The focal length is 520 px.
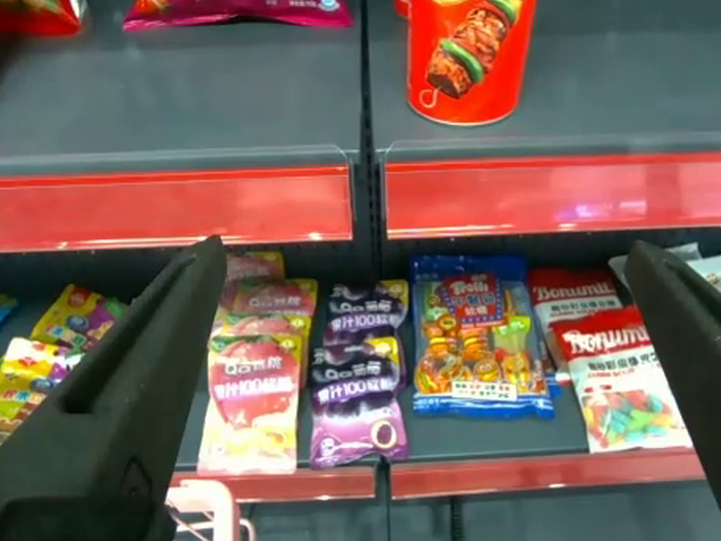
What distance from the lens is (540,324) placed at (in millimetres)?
646

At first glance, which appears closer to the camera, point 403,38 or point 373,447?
point 403,38

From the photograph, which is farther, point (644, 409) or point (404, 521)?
point (404, 521)

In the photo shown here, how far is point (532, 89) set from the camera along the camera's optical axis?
294 mm

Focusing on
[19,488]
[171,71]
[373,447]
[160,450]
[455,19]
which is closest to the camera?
[19,488]

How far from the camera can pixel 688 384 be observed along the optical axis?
97mm

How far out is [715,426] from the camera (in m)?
0.088

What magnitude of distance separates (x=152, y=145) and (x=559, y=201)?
214mm

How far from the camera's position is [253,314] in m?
0.683

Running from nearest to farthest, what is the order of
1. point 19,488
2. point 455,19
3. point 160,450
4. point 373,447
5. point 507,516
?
point 19,488 → point 160,450 → point 455,19 → point 373,447 → point 507,516

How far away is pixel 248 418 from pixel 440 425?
0.721 feet

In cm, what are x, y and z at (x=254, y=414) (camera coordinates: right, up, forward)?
(-11.8, -16.5, 58.7)

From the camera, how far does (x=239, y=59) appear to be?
35.0 centimetres

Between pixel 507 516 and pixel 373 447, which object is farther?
pixel 507 516

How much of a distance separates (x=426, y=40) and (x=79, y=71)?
23.5 centimetres

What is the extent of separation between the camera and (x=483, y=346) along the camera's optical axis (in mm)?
614

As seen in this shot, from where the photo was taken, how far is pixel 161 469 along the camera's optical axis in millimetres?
90

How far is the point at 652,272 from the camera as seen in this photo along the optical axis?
11.2cm

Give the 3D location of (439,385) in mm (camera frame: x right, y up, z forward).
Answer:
(94, -135, 585)

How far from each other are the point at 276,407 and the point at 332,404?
6.3 centimetres

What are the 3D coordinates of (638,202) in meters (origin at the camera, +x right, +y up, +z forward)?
(0.144, 0.035, 0.255)

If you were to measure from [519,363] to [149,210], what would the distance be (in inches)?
18.45

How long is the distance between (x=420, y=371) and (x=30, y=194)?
43.6cm
